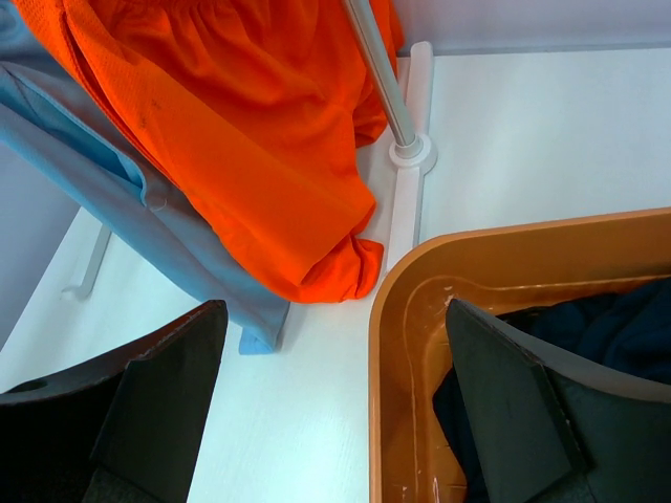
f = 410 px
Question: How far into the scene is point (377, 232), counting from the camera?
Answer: 51.3 cm

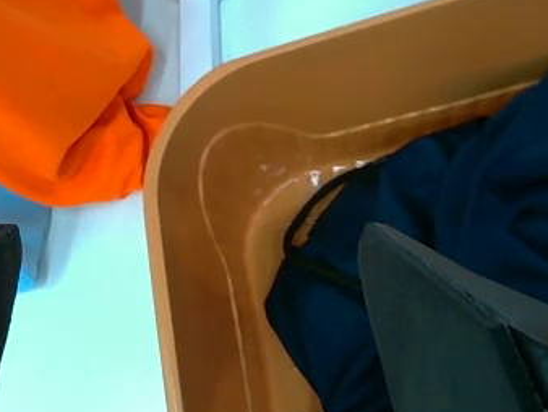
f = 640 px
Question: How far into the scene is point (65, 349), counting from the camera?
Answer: 48.6 cm

